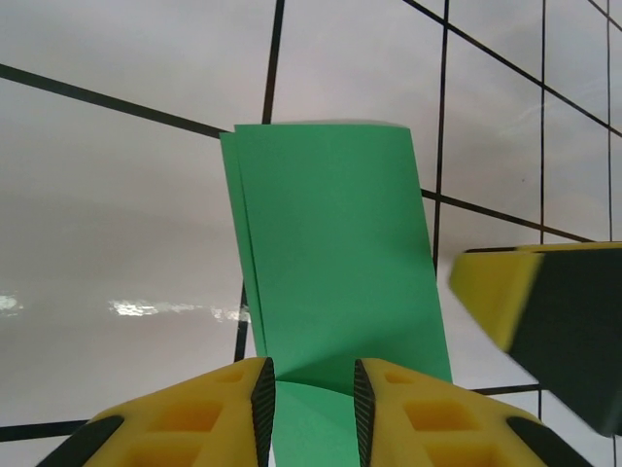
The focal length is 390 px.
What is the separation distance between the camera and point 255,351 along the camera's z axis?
0.468 feet

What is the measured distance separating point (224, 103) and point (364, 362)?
107 mm

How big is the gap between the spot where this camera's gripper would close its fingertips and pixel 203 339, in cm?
5.5

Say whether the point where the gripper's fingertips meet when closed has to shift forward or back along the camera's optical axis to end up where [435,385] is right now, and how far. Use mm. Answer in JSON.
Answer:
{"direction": "back", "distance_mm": 19}

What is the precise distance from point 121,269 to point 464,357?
17.1 centimetres

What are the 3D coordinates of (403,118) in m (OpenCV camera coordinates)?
(0.047, -0.059, 0.191)

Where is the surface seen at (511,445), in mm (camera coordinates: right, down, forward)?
(30, 31, 56)

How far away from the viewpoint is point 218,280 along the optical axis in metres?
0.138

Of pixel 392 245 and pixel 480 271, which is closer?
pixel 480 271

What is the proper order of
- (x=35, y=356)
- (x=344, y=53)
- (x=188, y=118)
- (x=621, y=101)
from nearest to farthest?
(x=35, y=356)
(x=188, y=118)
(x=344, y=53)
(x=621, y=101)

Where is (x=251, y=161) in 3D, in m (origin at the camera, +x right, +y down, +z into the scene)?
(-0.022, -0.028, 0.147)

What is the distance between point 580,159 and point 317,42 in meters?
0.233

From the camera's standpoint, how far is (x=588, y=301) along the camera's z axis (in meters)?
0.113

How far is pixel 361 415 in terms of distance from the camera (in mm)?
84

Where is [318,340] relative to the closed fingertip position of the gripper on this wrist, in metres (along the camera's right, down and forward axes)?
(0.002, 0.008, 0.063)

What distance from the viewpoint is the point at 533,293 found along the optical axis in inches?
4.79

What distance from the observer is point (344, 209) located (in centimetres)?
16.8

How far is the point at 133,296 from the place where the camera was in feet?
0.403

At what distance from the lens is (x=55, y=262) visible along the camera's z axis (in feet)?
0.370

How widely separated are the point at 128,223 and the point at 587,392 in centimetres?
15.1

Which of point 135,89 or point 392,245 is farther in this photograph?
point 392,245

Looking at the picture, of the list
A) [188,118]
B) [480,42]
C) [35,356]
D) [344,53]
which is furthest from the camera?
[480,42]

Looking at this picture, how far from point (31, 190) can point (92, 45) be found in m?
0.050

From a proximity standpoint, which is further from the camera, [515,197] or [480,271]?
[515,197]

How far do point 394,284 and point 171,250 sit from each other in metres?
0.101

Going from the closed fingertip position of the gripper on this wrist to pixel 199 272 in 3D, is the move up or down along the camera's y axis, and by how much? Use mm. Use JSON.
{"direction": "up", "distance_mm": 21}

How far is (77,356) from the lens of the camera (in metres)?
0.114
